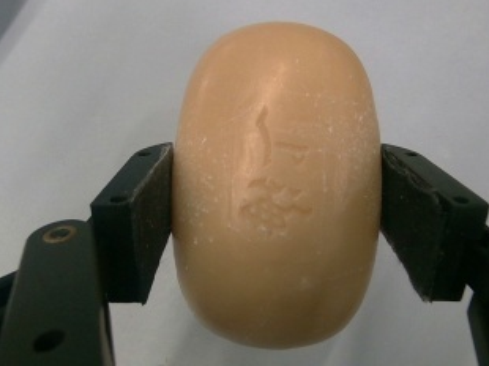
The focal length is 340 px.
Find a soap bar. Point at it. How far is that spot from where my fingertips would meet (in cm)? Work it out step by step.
Where the fingertips would meet: at (267, 162), depth: about 10.8 cm
Soap bar: at (276, 193), depth: about 8.3 cm
Forward = object depth - fingertip depth = 8.3 - 10.8 = -2.5 cm
Right of the fingertips: about 0.1 cm
Down from the fingertips: about 0.9 cm
Total distance = sqrt(forward^2 + right^2 + down^2) = sqrt((-2.5)^2 + 0.1^2 + 0.9^2) = 2.7 cm
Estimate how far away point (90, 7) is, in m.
0.170
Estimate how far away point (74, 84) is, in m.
0.164
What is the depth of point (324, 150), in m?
0.086
